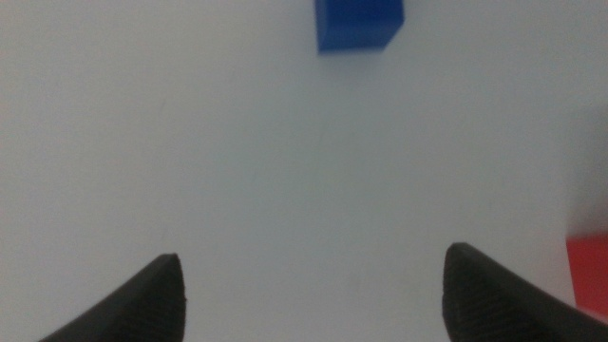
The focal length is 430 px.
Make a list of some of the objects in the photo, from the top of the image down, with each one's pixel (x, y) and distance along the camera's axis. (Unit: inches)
blue cube: [342, 25], 11.0 in
red block: [588, 256], 12.0 in

